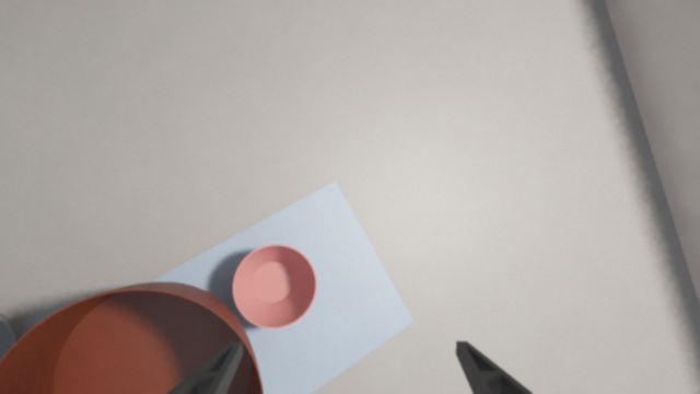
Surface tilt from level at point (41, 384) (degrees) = 86
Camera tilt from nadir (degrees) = 17
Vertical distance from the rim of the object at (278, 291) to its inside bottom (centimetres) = 5
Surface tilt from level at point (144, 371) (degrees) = 0
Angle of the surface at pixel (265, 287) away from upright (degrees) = 90
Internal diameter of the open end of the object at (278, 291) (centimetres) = 9
